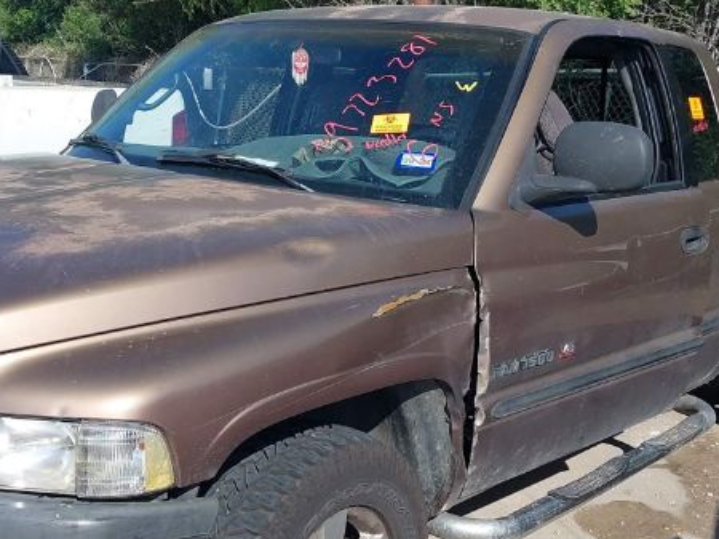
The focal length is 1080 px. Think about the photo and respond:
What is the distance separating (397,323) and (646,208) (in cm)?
145

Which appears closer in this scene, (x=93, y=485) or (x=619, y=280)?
(x=93, y=485)

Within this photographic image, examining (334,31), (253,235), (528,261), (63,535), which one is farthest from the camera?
(334,31)

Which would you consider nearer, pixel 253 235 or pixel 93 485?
pixel 93 485

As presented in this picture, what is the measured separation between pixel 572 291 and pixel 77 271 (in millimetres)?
1715

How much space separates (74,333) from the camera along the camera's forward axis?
2265 millimetres

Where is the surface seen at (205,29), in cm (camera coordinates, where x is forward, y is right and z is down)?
(445, -64, -99)

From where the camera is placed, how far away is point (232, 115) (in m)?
3.79

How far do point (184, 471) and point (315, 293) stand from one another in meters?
0.58

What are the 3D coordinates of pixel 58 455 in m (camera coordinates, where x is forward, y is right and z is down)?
(2.22, -0.63, 0.39)

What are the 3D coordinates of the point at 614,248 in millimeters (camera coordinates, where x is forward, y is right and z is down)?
(3698, 851, -69)

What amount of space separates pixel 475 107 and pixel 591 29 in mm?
717

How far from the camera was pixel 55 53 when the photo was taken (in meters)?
30.0

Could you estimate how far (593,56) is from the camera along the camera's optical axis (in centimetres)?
426

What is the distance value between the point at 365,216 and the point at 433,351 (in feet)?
1.36

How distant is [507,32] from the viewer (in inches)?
146

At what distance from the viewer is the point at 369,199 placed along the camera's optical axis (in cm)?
324

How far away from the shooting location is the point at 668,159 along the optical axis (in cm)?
438

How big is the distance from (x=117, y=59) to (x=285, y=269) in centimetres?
2278

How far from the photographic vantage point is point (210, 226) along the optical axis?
2.76 m

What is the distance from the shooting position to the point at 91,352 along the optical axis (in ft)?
7.43

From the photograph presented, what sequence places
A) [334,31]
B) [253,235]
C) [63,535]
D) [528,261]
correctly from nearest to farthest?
1. [63,535]
2. [253,235]
3. [528,261]
4. [334,31]

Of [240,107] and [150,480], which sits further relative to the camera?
[240,107]
